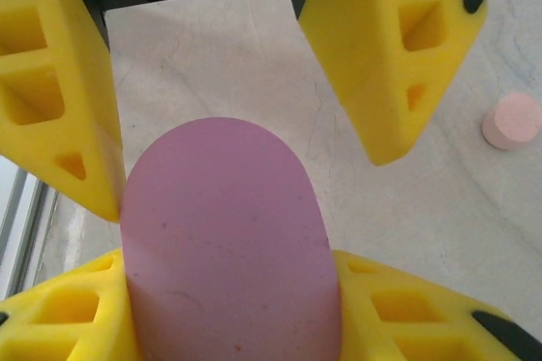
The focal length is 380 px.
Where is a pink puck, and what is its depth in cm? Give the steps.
Pixel: (512, 123)
Opposite edges: (492, 144), (535, 101)
Apparent size = √((535 - 492)² + (144 - 101)²) = 61 px
Real size ≈ 6.0 cm
Distance = focal length × real size / apparent size = 380 × 6.0 / 61 = 37.4 cm
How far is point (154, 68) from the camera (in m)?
0.388
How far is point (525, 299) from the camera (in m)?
0.310
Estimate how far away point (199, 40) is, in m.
0.407
